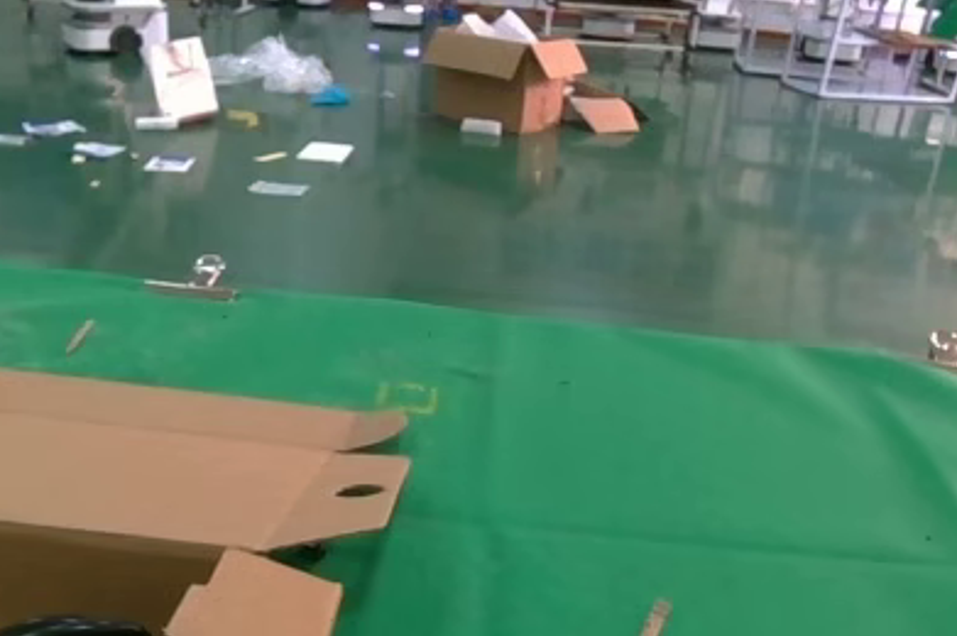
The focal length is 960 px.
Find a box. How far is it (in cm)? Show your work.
Pixel: (490, 77)
Edges: (434, 76), (563, 89)
Size in pixels = sqrt((563 - 434)**2 + (89 - 76)**2) = 130 px
Actual size ~ 56.4 cm
Distance = focal length * actual size / size in pixels = 960 * 56.4 / 130 = 416.5 cm
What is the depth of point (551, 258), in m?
2.94
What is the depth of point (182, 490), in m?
0.46
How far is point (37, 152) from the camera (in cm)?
344.0
